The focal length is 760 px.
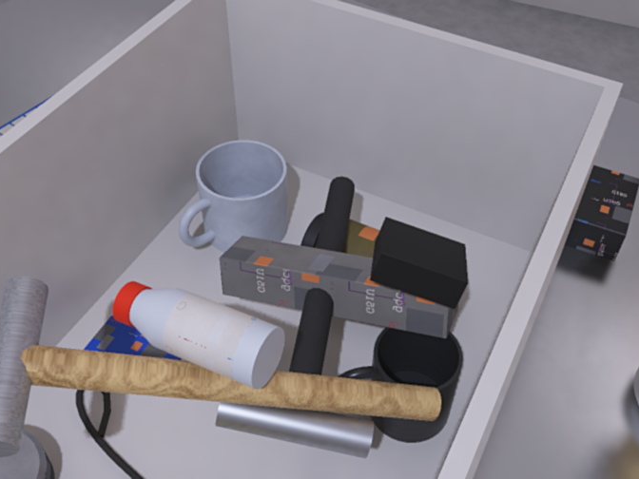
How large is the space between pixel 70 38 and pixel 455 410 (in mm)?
738

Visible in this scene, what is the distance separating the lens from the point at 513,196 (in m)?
0.75

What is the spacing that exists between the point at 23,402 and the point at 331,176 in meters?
0.47

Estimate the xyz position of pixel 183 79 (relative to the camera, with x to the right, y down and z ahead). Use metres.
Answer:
(-0.131, -0.155, 0.741)

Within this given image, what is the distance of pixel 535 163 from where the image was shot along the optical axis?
71.0 centimetres

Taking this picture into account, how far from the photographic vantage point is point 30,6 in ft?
3.63

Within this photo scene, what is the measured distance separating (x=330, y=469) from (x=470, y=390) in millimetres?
147

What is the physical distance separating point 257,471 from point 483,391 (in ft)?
0.87

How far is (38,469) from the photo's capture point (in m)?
0.59

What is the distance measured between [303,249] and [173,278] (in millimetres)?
169

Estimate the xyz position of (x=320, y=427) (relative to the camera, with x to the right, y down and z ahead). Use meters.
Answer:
(0.001, 0.132, 0.533)

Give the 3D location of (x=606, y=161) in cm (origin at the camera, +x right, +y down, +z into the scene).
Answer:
(34.5, -9.4, 89.3)

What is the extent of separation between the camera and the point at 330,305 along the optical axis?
619 millimetres

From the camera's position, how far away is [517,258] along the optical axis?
782 millimetres

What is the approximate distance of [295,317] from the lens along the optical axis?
72.8cm

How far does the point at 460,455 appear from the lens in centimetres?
39.8

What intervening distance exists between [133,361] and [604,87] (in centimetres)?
43.4

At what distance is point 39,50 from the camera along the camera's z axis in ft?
3.38
